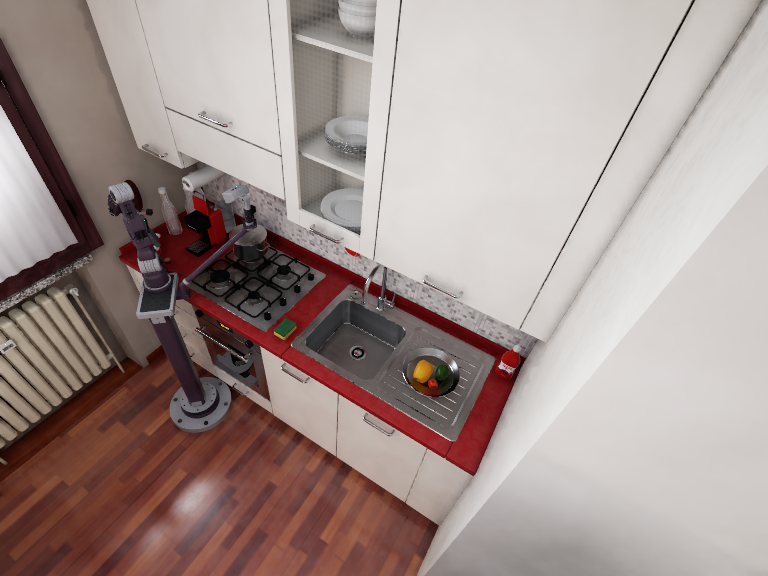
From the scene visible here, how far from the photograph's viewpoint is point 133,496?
2219mm

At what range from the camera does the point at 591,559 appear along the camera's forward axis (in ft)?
3.027

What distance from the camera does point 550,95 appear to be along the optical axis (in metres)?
0.954

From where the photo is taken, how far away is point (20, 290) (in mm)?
1864

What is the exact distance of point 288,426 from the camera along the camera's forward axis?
2.571 m

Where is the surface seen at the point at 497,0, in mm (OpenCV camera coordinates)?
(247, -625, 899)

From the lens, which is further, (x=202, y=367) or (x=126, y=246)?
(x=202, y=367)

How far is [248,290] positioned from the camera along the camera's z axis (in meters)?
2.086

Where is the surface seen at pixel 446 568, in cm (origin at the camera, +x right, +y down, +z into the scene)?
(22.4, 100.4, 148.1)

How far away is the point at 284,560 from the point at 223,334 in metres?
1.182

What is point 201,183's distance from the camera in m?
2.127

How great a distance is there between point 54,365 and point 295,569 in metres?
1.670

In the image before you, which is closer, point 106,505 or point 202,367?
point 106,505

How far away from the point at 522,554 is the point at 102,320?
2.563 m

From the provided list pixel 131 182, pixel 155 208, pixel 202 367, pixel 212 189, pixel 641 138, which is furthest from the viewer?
pixel 202 367

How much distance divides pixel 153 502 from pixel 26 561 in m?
0.558

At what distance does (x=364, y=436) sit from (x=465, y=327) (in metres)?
0.723

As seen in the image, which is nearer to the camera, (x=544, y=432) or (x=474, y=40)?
(x=544, y=432)

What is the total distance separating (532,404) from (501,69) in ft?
2.695

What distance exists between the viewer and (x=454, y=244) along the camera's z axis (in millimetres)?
1354

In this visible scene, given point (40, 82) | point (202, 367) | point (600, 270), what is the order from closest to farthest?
point (600, 270)
point (40, 82)
point (202, 367)

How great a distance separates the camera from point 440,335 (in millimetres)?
2060

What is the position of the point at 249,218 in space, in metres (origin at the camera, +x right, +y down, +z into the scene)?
(-0.595, -0.307, 1.828)
